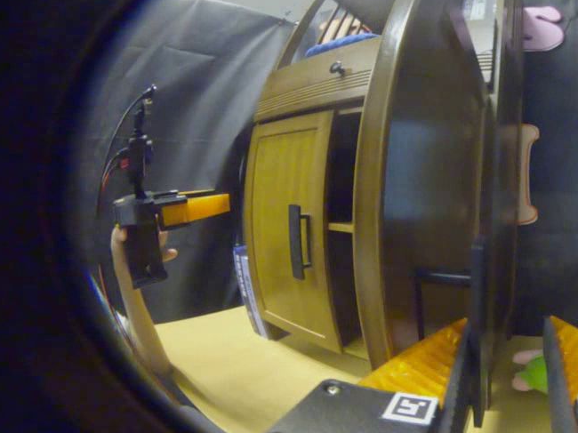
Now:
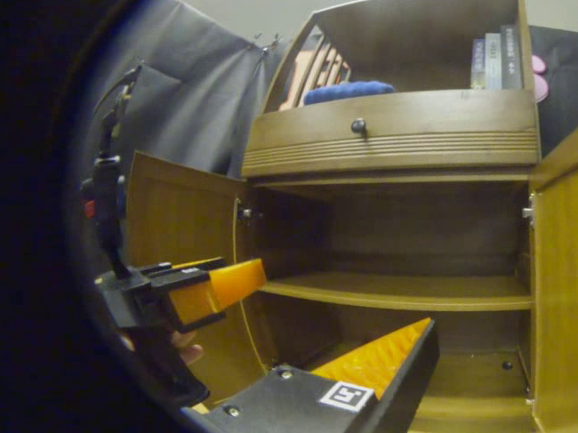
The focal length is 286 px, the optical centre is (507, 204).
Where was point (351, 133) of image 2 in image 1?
[331, 74]
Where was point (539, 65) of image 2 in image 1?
[554, 14]
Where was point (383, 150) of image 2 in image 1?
[355, 84]
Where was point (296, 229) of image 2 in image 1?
hidden
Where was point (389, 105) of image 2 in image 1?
[365, 47]
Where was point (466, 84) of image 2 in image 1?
hidden
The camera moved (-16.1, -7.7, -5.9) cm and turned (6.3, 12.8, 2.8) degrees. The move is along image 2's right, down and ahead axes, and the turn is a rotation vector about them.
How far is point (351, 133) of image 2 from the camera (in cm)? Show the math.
Match in image 1: (331, 74)
Lens distortion: too large to triangulate
Estimated depth ~ 40.4 cm
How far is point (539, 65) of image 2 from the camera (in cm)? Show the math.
Match in image 1: (554, 14)
Lens distortion: too large to triangulate
Estimated depth ~ 88.7 cm
